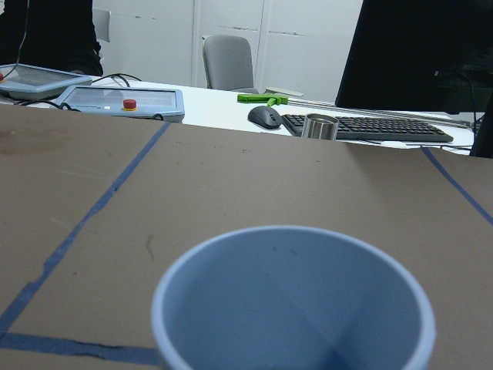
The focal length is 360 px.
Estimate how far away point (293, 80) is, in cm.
242.5
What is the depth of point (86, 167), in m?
0.397
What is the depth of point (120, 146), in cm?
45.6
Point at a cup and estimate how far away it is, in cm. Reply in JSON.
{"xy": [267, 297], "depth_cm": 15.9}
